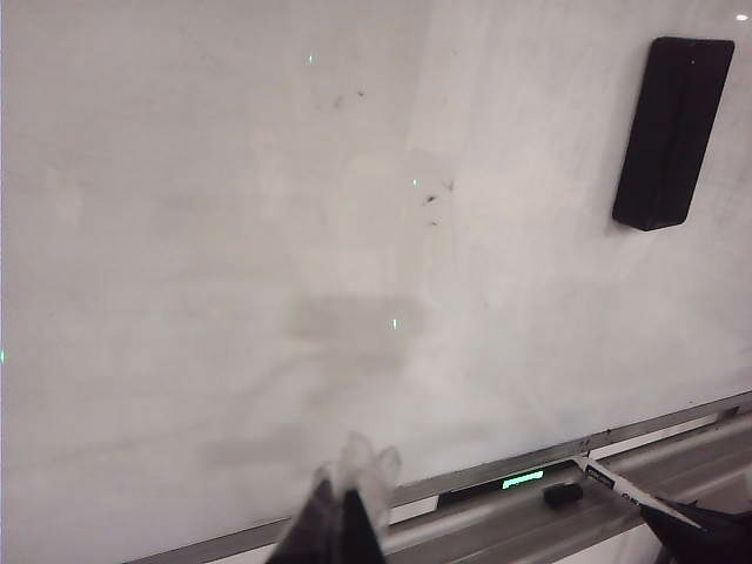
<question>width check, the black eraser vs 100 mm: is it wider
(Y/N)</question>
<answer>N.</answer>
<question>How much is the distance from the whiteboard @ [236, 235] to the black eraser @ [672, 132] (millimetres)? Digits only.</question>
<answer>284</answer>
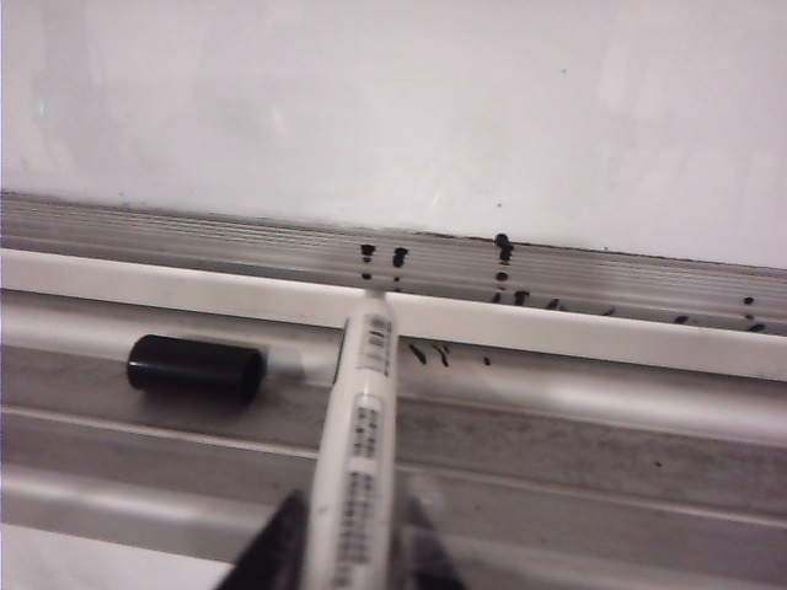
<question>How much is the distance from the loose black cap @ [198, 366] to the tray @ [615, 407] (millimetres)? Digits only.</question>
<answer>108</answer>
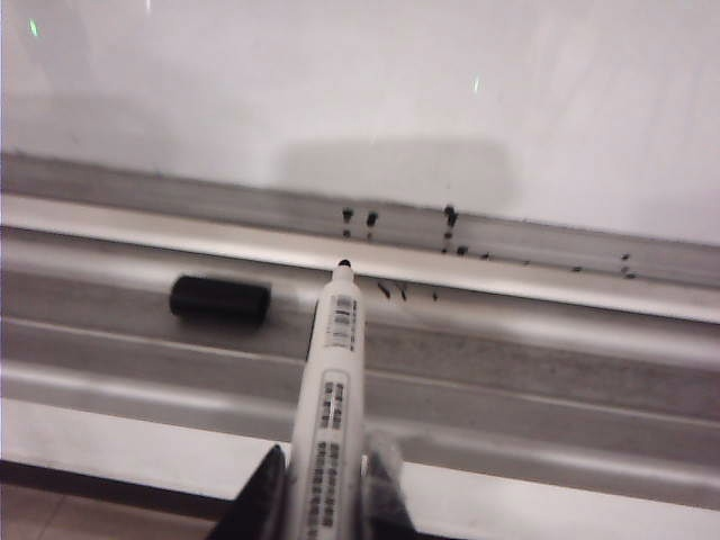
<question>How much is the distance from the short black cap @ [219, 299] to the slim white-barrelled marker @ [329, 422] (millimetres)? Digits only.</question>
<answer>91</answer>
